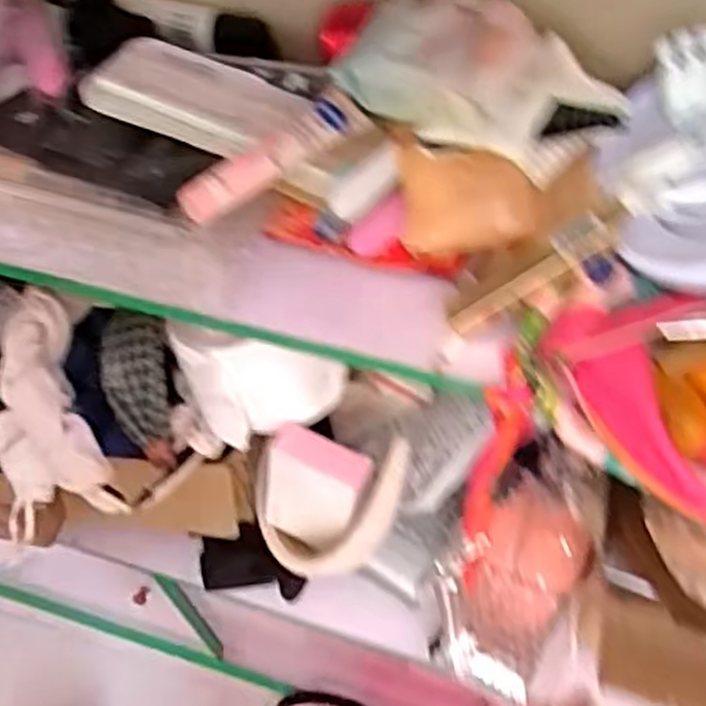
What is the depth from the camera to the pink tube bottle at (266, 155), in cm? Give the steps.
Opposite edges: (185, 215), (354, 104)
True span parallel to the image plane ~ 12.2 cm
Apparent span = sqrt((354 - 185)**2 + (215 - 104)**2) = 202 px
Focal length ~ 770 px
Depth = focal length * true span / apparent span = 770 * 12.2 / 202 = 46.5 cm
